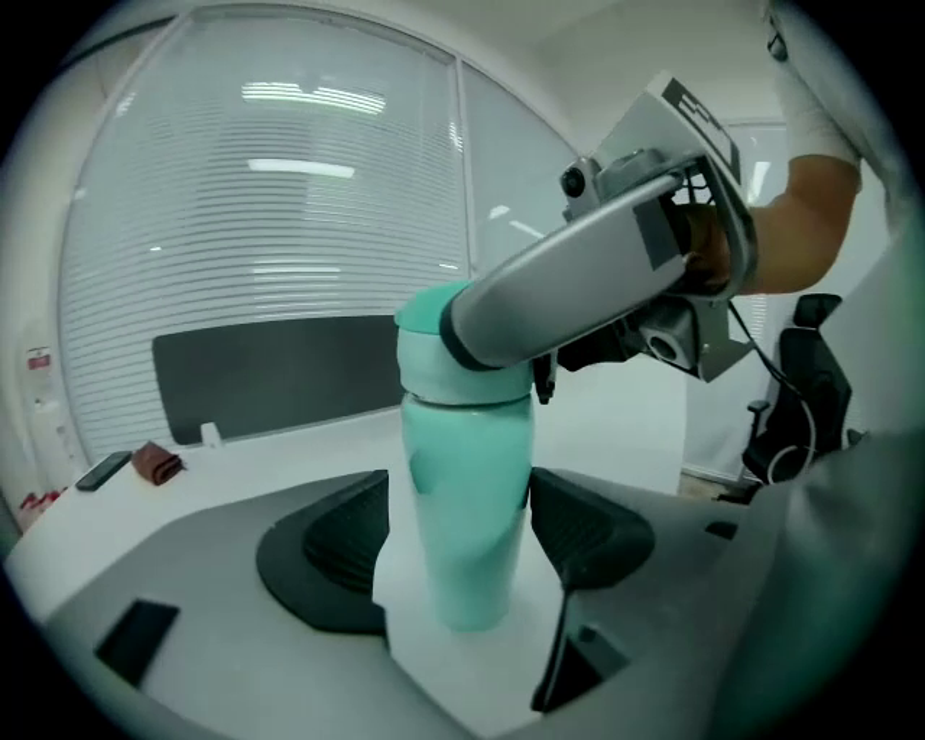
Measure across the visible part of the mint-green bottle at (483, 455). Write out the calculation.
Real size ≈ 5.3 cm
Edge pixels: (408, 460), (531, 453)
Apparent size = √((531 − 408)² + (460 − 453)²) = 123 px
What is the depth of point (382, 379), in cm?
55.0
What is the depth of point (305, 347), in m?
0.43
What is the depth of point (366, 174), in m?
0.47
